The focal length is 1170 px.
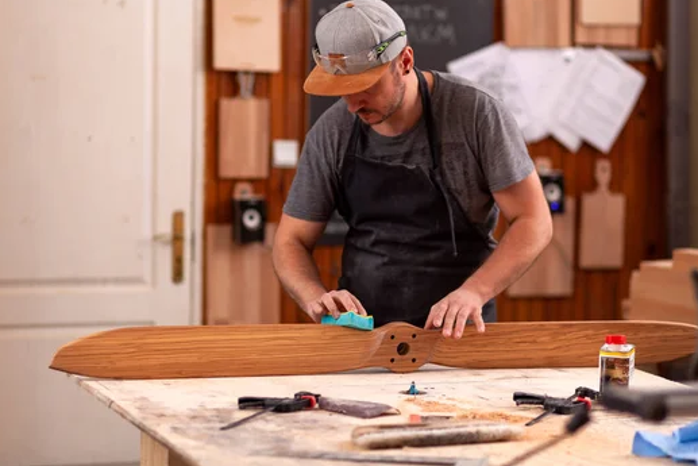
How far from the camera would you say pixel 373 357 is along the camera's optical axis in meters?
2.71

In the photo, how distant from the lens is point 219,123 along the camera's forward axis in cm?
440

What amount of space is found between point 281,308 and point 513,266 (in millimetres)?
1681

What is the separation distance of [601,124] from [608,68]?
237 mm

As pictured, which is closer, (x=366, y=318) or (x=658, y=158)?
(x=366, y=318)

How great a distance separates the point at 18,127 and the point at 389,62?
1919 mm

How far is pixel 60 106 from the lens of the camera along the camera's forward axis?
433 cm

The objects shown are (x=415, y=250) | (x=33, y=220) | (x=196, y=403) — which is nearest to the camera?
(x=196, y=403)

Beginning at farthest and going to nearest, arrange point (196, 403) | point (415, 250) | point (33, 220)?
point (33, 220), point (415, 250), point (196, 403)

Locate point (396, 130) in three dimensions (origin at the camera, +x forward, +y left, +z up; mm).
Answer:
(3119, -126, 273)

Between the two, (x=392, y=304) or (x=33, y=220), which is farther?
(x=33, y=220)

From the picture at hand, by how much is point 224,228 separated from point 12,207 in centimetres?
78

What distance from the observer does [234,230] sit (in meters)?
4.41

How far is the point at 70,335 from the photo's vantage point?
14.3 feet

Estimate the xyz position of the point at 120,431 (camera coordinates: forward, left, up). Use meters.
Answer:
(4.40, 0.85, -0.74)

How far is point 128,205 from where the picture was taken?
14.5 feet

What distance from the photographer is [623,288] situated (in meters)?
4.91

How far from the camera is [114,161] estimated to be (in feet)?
14.4

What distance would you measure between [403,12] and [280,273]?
67.1 inches

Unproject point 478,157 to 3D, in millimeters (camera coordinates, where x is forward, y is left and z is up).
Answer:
(3102, -343, 200)

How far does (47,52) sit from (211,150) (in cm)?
69

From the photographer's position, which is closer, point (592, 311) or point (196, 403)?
point (196, 403)

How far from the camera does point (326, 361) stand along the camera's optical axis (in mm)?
2699
